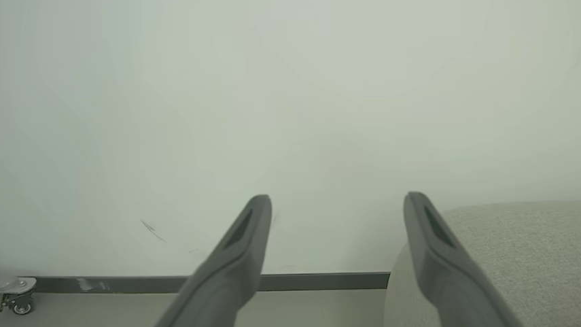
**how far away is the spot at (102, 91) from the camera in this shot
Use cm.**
59.4 cm.

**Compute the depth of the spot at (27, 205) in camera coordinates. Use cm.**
70.2 cm.

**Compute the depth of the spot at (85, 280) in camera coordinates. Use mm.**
774 mm.

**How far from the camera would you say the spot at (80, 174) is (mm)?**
664 mm.

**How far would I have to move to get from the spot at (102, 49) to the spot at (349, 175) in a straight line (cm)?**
45.2 cm.

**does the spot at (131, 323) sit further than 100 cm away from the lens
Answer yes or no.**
No.

